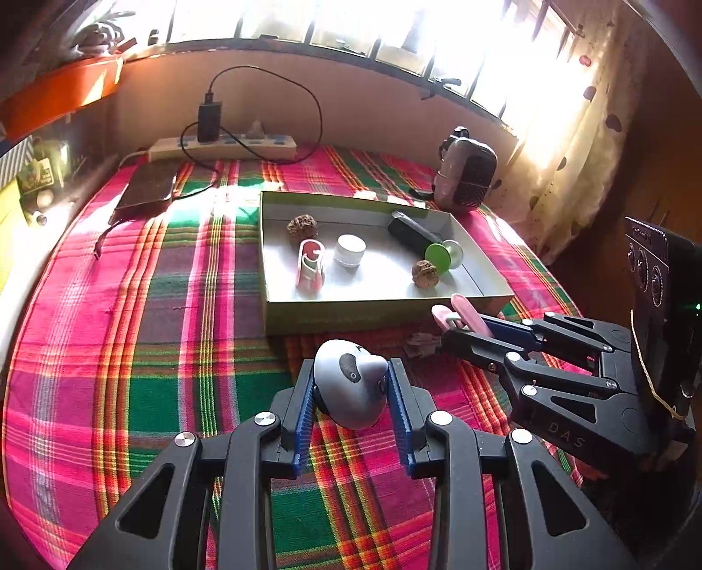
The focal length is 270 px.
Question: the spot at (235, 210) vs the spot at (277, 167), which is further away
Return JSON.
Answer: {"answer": "spot at (277, 167)"}

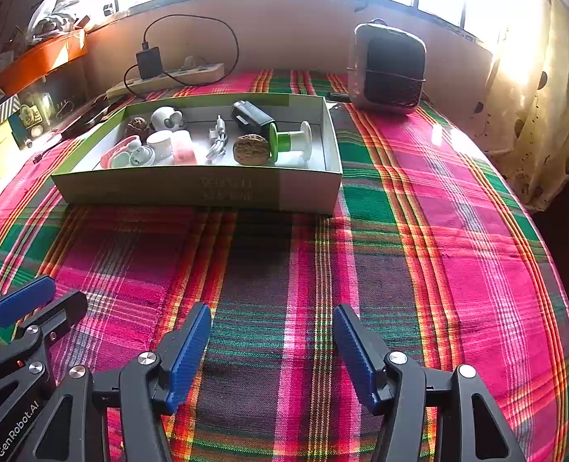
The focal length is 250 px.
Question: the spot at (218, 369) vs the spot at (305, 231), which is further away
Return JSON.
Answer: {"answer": "spot at (305, 231)"}

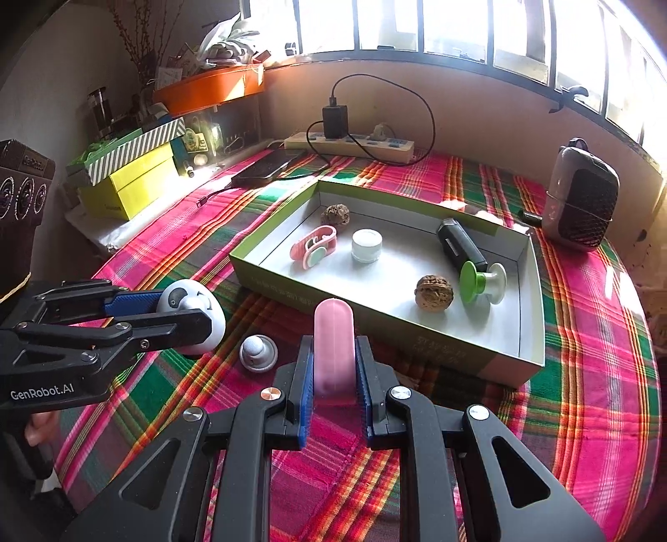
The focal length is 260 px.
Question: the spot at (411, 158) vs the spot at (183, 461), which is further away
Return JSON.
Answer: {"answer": "spot at (411, 158)"}

